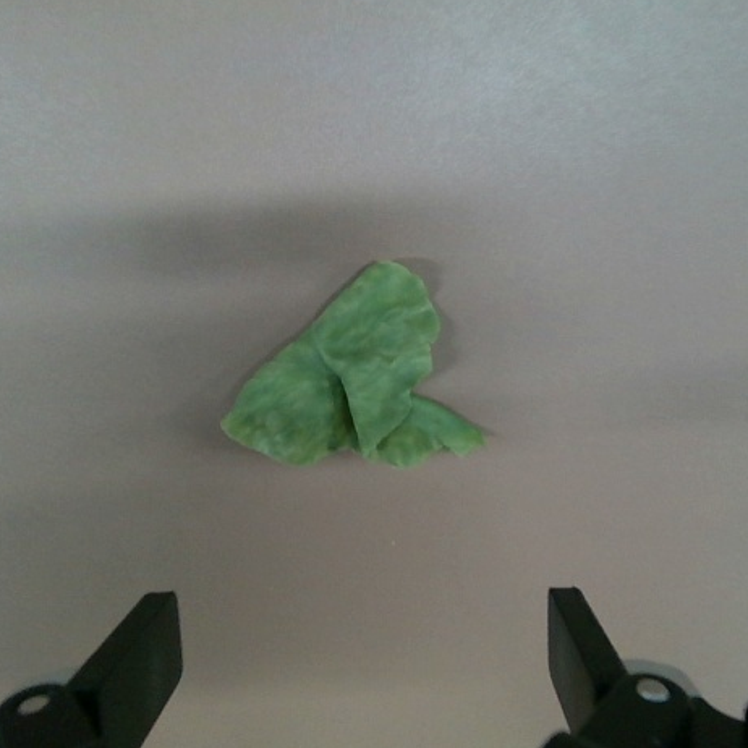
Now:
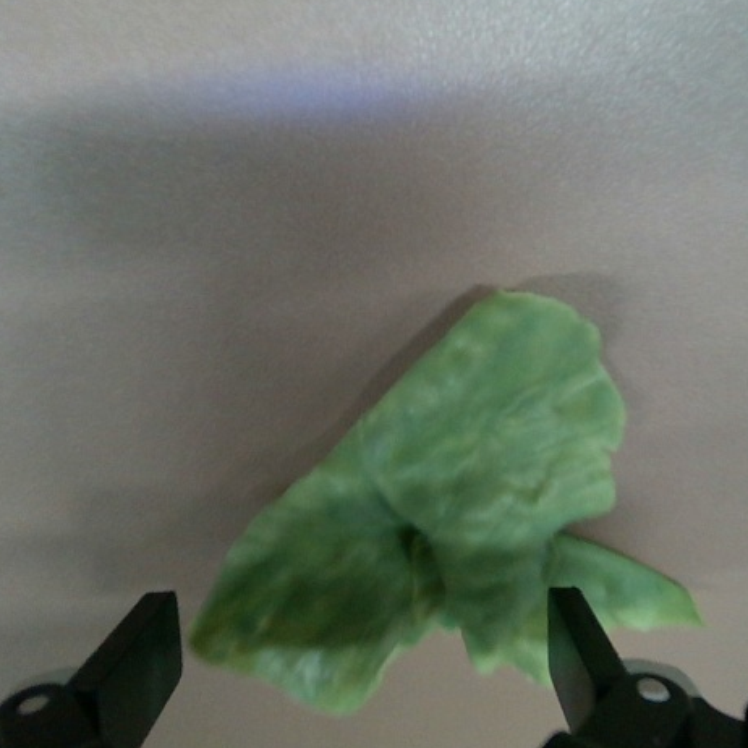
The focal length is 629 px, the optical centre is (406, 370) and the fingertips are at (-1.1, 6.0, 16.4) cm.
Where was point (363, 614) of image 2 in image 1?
[309, 418]
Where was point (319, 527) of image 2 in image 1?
[291, 371]
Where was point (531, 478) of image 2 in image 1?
[391, 351]
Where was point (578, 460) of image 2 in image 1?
[414, 344]
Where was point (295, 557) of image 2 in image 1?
[277, 387]
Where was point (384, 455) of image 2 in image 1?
[323, 336]
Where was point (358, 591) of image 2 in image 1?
[306, 406]
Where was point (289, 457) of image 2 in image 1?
[279, 339]
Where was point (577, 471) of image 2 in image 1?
[413, 350]
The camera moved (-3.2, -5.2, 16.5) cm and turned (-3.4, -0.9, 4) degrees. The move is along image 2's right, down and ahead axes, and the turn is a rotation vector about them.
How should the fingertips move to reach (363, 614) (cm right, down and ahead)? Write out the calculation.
Same point in image 1: (309, 418)
Lens distortion: small
Without the rotation = (309, 418) rotated by (3.4, 0.9, -4) degrees = (322, 387)
Parallax in y = 387 - 614 = -227 px
Pixels from centre = 387 - 370 = 17 px
Depth = (focal length × move down - pixels from centre × move ahead) / parallax = (629 × (-5.2) - 17 × 16.5) / (-227) = (-3270.8 - 280.5) / (-227) = -3551.3 / (-227) = 15.6 cm
Right of the camera = (x - centre x) × depth / focal length = (363 - 406) × 15.6 / 629 = -1.1 cm
Down from the camera = (y - centre y) × depth / focal length = (614 - 370) × 15.6 / 629 = 6.1 cm
Offset = (right, down, depth) - fingertips = (-1.1, 6.1, 15.6) - (-1.1, 6.0, 16.4) = (0.0, 0.1, -0.8) cm
Between the fingers? yes
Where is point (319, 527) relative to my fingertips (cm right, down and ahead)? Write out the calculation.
Same point in image 1: (291, 371)
Lens distortion: small
Without the rotation = (291, 371) rotated by (3.4, 0.9, -4) degrees = (300, 341)
Parallax in y = 341 - 527 = -186 px
Pixels from centre = 341 - 370 = -29 px
Depth = (focal length × move down - pixels from centre × move ahead) / parallax = (629 × (-5.2) - (-29) × 16.5) / (-186) = (-3270.8 - (-478.5)) / (-186) = -2792.3 / (-186) = 15.0 cm
Right of the camera = (x - centre x) × depth / focal length = (319 - 406) × 15.0 / 629 = -2.1 cm
Down from the camera = (y - centre y) × depth / focal length = (527 - 370) × 15.0 / 629 = 3.7 cm
Offset = (right, down, depth) - fingertips = (-2.1, 3.7, 15.0) - (-1.1, 6.0, 16.4) = (-1.0, -2.3, -1.4) cm
Between the fingers? no
